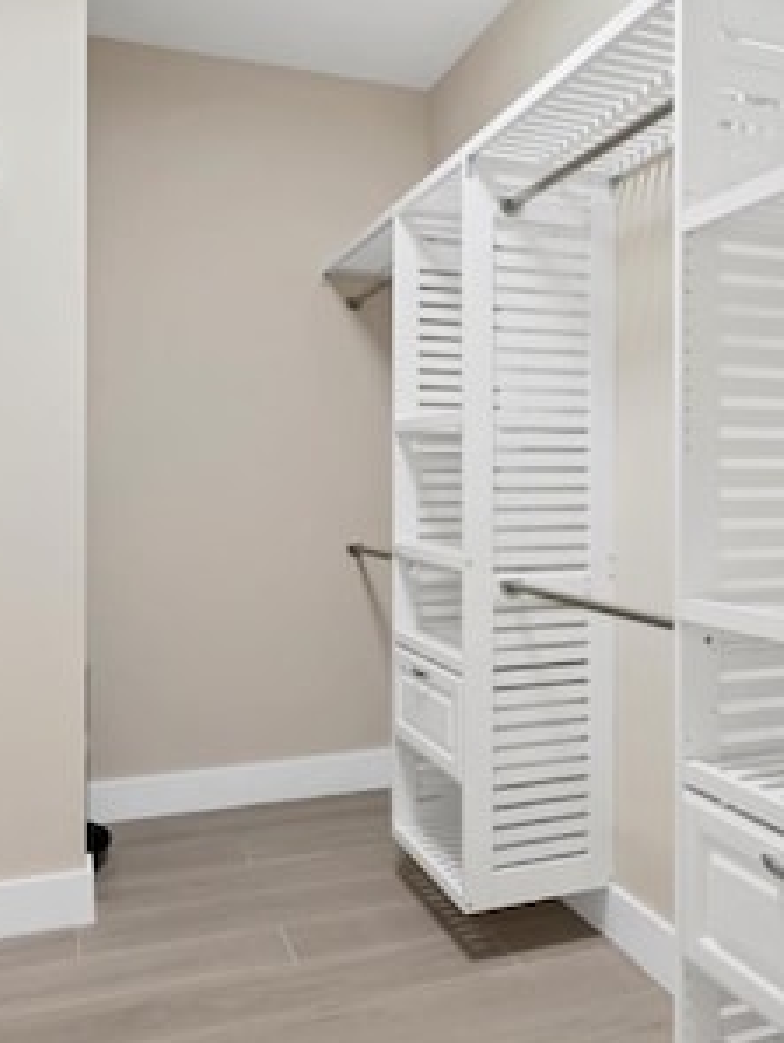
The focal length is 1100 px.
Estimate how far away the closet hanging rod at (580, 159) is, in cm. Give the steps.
Edge pixels: (502, 210), (674, 105)
Physical size ≈ 44.1 cm
Size in pixels = √((674 − 502)² + (210 − 105)²) = 202 px
Depth = focal length × physical size ÷ size in pixels = 1100 × 44.1 ÷ 202 = 240.1 cm
